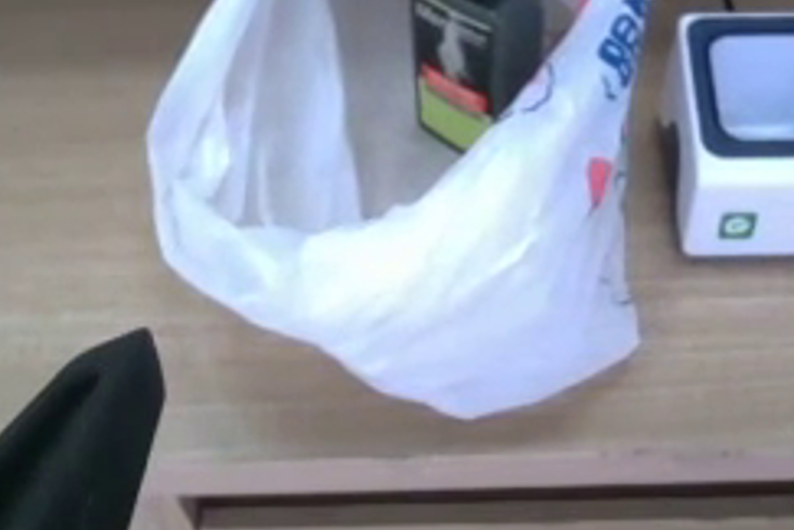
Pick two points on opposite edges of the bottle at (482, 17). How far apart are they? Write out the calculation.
Actual size ≈ 6.3 cm
Endpoints: (413, 17), (540, 17)
Size in the image = 540 - 413 = 127 px
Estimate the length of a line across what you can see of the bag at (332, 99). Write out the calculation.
Actual size ≈ 22.1 cm
Endpoints: (163, 92), (627, 113)
Size in the image = √((627 - 163)² + (113 - 92)²) = 464 px
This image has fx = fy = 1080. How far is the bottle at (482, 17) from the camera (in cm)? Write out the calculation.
Distance = focal length × actual size / size in the image = 1080 × 6.3 / 127 = 53.6 cm
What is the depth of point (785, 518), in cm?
55.9
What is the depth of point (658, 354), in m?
0.511
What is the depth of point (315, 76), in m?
0.560
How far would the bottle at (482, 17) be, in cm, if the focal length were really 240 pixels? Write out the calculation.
Distance = focal length × actual size / size in the image = 240 × 6.3 / 127 = 11.9 cm
